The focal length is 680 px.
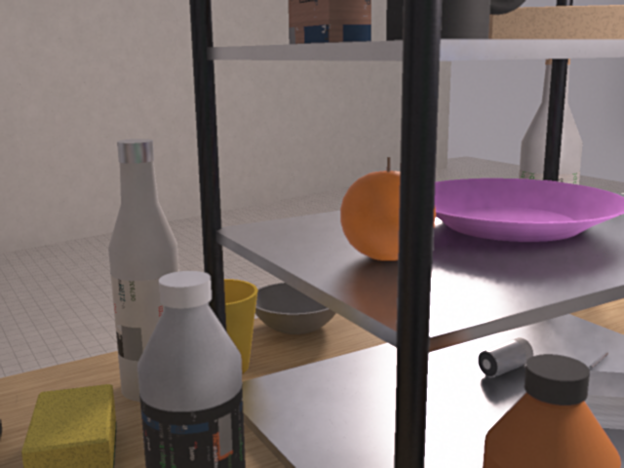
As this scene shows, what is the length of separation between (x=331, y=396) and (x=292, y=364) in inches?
3.69

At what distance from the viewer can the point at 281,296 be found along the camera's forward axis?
32.08 inches

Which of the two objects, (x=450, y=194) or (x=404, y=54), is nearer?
(x=404, y=54)

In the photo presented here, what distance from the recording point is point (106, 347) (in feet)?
8.164

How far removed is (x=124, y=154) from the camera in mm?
574

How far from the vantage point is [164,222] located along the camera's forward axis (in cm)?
59.7

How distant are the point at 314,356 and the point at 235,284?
0.362 feet

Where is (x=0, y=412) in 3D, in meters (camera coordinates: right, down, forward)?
(-0.273, 0.157, 0.599)

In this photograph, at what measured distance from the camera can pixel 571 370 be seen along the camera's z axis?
334 mm

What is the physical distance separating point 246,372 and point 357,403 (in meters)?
0.131

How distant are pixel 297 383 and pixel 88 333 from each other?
217.3 cm

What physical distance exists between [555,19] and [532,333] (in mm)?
345

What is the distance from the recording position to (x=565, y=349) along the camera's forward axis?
689 mm

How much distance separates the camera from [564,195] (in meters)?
0.621

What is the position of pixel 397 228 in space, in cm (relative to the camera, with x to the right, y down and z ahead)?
(5.7, -0.4, 45.4)

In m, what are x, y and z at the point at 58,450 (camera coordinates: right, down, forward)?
(-0.177, 0.151, 0.476)

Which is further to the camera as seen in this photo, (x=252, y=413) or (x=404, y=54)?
(x=252, y=413)

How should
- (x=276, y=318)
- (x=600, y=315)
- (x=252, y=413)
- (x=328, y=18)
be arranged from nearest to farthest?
(x=328, y=18), (x=252, y=413), (x=276, y=318), (x=600, y=315)

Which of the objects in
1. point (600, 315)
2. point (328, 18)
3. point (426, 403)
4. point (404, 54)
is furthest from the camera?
point (600, 315)

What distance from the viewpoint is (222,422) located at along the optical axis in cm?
40.4

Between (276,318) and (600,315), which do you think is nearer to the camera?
(276,318)

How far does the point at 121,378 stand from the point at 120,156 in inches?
8.01

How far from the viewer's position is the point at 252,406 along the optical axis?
0.586 m
